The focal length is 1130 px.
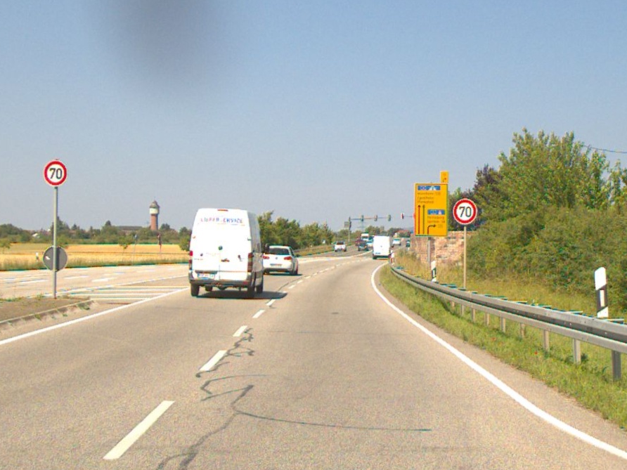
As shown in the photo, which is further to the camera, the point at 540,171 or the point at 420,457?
the point at 540,171

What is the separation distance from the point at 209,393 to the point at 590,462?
16.0 feet

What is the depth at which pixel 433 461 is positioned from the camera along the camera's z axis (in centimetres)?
824

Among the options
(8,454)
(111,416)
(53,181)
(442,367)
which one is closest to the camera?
(8,454)

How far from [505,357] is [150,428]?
26.5 ft

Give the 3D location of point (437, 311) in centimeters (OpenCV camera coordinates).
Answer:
(315, 185, 2858)

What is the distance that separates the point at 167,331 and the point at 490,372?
8073 mm

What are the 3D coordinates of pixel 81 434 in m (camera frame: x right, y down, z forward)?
(-1.88, 1.55, 9.33)

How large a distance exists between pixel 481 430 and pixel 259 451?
219 centimetres

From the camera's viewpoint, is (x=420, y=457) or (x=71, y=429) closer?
(x=420, y=457)

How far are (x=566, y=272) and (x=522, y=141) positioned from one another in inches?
572

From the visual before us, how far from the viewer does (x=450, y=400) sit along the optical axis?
11.8 m

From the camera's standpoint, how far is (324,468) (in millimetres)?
7970

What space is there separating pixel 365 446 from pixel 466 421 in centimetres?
166

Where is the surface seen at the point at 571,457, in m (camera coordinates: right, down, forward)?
(1.94, 1.60, 8.44)

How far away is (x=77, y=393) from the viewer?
11.8m

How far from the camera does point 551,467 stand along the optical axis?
8098 millimetres

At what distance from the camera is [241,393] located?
12.0m

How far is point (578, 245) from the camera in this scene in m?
34.6

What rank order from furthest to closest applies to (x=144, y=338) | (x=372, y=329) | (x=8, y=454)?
(x=372, y=329), (x=144, y=338), (x=8, y=454)

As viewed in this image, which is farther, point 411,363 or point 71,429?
point 411,363

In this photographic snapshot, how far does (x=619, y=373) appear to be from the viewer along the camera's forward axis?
13.5m

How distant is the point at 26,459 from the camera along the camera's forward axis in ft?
27.1
